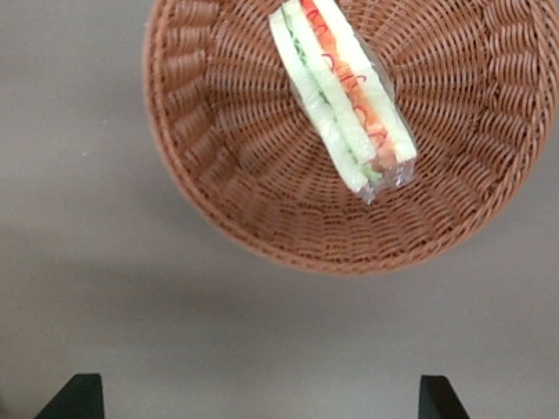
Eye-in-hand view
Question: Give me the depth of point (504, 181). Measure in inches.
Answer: 15.5

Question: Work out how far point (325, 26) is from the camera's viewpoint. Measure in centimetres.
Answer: 35.3

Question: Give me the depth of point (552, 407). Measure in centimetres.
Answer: 54.5

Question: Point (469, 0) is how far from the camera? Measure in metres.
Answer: 0.387

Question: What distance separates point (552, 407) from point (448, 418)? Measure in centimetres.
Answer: 51.9

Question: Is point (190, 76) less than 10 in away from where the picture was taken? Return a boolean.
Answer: false

